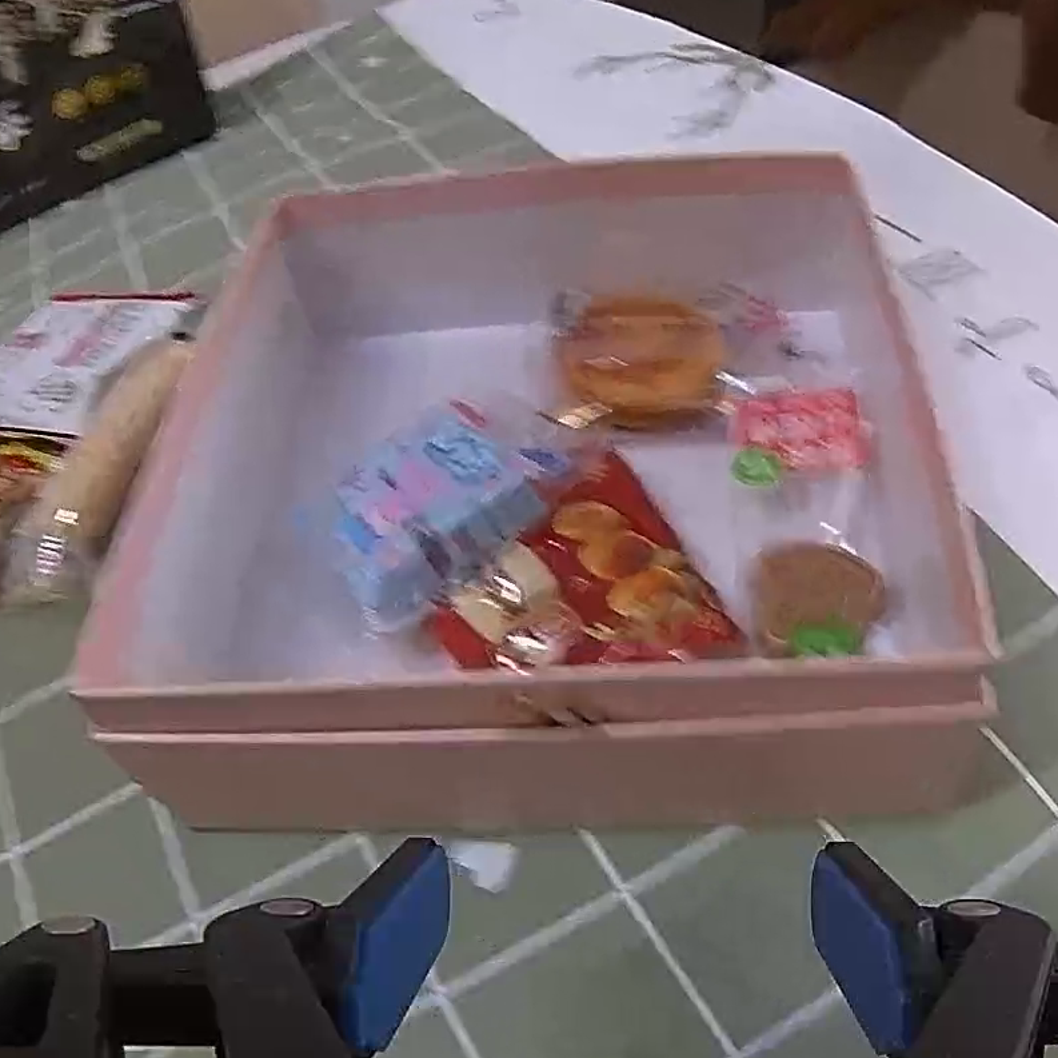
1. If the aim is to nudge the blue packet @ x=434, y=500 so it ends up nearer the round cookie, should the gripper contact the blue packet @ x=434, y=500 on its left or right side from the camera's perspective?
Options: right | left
left
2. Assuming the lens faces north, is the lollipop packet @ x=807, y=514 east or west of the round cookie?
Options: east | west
east
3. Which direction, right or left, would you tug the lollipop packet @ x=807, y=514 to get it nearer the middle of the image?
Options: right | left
left
